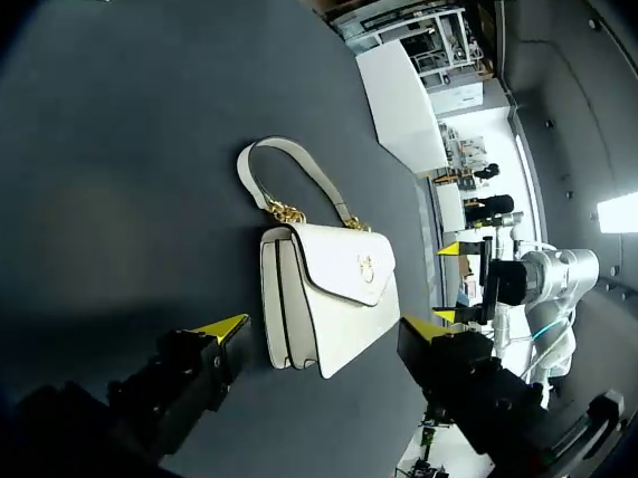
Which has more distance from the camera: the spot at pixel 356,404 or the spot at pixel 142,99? spot at pixel 356,404
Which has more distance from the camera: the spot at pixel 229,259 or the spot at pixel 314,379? spot at pixel 314,379
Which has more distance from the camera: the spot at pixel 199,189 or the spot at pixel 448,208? spot at pixel 448,208
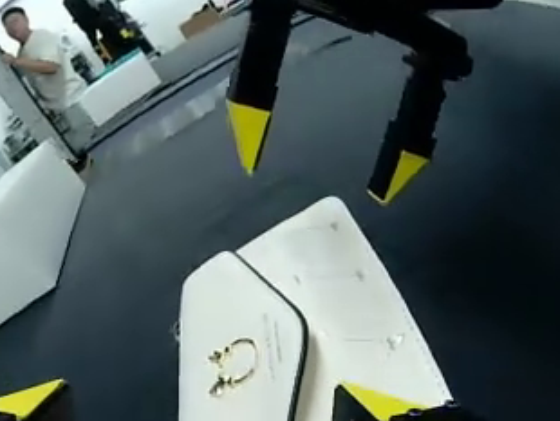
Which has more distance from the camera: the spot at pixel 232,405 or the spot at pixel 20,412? spot at pixel 232,405
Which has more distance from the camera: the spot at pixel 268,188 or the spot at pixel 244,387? spot at pixel 268,188
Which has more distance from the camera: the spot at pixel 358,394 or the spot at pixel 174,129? spot at pixel 174,129
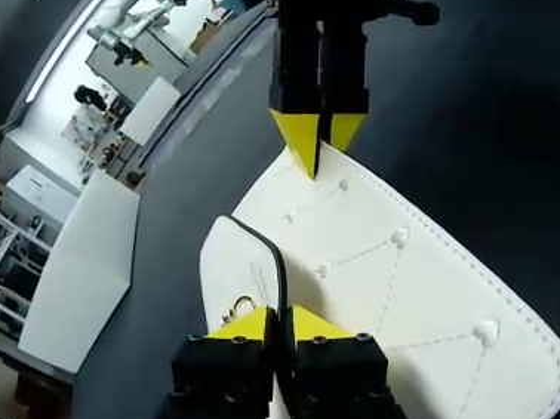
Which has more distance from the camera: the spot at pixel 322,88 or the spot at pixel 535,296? spot at pixel 322,88
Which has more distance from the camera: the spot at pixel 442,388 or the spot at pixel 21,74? spot at pixel 21,74
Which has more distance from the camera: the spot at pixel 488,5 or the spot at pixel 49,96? spot at pixel 49,96
